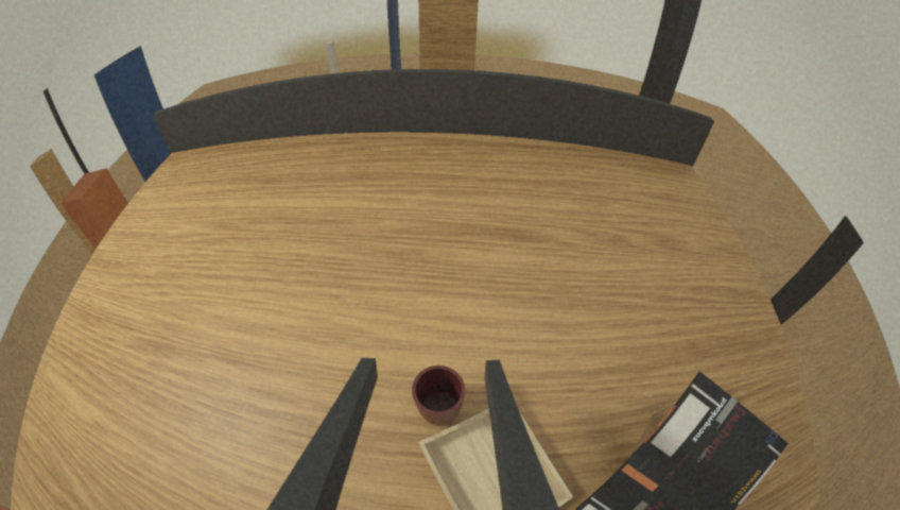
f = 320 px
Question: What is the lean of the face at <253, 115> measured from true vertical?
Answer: 0°

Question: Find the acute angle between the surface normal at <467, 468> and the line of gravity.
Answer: 0°

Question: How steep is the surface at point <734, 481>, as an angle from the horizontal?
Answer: 38°

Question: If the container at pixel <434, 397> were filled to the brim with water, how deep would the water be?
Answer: 6.4 cm

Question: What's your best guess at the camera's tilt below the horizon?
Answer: 50°

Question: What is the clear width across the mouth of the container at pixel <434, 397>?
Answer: 3.6 cm

